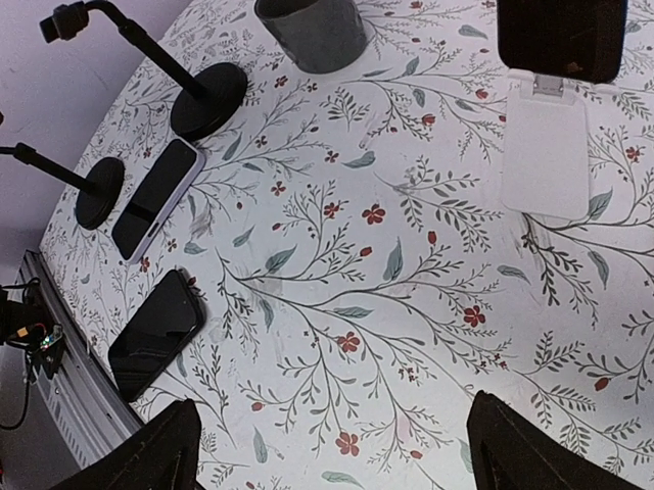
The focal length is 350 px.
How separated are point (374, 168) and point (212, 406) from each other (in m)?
0.24

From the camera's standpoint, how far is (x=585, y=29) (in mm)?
121

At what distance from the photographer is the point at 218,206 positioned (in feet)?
1.07

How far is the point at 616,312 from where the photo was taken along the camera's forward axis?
17.1 cm

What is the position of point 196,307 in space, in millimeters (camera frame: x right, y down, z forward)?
(-117, 57, 291)

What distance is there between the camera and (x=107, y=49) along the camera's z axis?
1.706 feet

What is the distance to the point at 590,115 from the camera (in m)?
0.21

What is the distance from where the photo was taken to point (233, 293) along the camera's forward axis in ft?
0.94

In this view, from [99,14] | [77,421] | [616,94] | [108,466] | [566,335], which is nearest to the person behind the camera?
[108,466]

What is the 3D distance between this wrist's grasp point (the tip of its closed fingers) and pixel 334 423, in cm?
15.0

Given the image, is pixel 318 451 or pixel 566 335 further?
pixel 318 451

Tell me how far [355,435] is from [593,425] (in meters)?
0.16

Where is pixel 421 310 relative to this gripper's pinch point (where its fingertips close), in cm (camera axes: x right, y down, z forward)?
(6.1, -0.7, 13.2)

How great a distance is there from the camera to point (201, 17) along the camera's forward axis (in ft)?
1.64

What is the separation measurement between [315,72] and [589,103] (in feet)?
0.85

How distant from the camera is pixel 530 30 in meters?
0.14

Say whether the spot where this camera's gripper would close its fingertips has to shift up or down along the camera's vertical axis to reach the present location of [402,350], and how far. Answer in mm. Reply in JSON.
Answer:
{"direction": "down", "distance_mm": 20}

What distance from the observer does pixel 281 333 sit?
0.853ft

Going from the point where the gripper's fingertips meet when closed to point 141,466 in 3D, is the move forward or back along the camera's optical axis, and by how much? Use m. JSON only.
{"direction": "back", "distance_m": 0.034}

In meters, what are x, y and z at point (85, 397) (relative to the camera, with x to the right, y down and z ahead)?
(-0.302, 0.192, 0.331)

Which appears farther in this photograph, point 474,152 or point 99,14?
point 99,14

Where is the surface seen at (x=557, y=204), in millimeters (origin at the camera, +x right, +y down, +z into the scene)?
(156, -26, 202)

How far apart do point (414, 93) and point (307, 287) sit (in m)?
0.19

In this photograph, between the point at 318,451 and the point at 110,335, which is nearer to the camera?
the point at 318,451

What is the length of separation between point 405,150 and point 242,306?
0.18m

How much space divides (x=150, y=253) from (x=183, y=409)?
1.006 feet

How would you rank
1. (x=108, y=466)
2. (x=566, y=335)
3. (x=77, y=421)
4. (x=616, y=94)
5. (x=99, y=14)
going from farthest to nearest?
(x=99, y=14)
(x=77, y=421)
(x=616, y=94)
(x=566, y=335)
(x=108, y=466)
